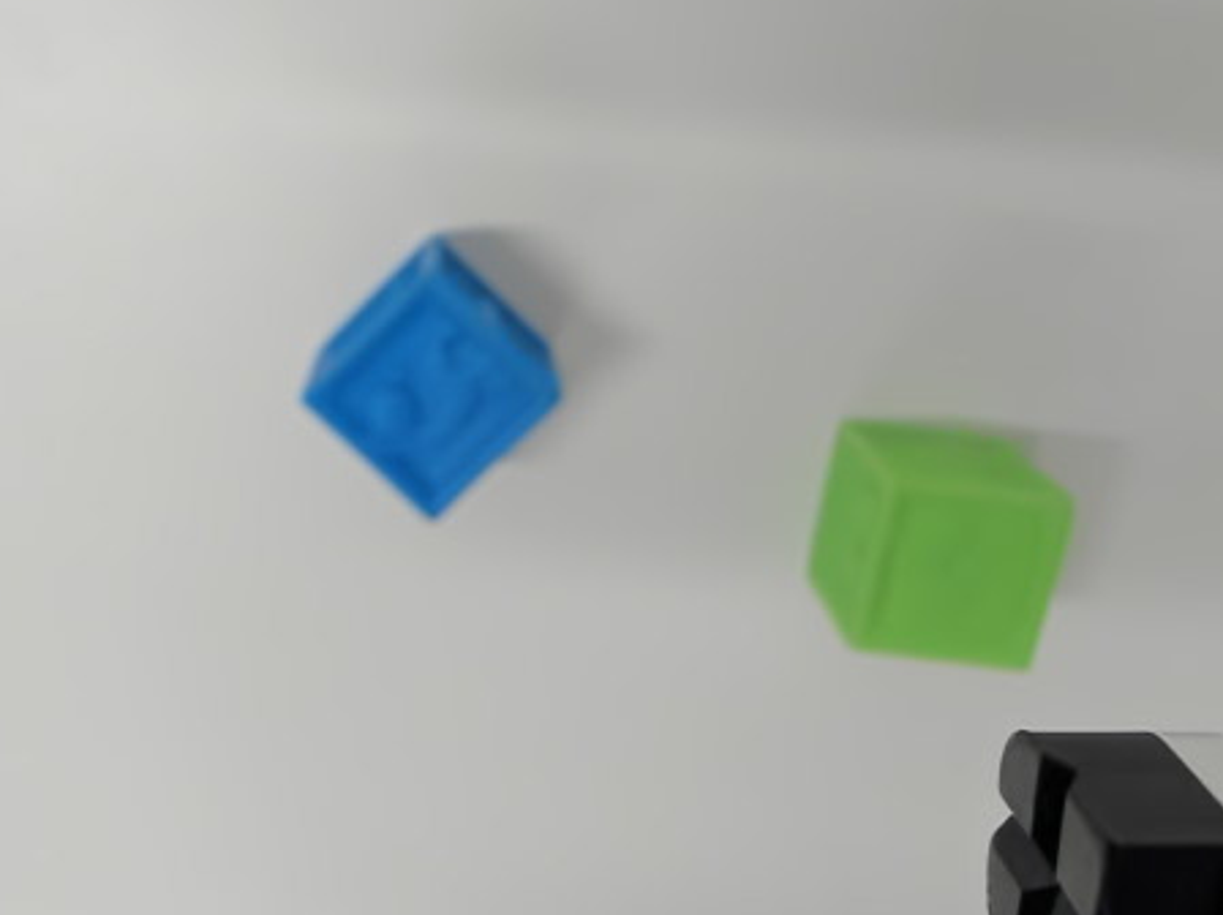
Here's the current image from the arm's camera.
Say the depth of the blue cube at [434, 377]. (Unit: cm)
39.0
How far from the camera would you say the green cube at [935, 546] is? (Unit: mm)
401
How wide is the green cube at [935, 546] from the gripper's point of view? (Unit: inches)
3.0
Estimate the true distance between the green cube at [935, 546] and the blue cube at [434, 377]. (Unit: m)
0.154
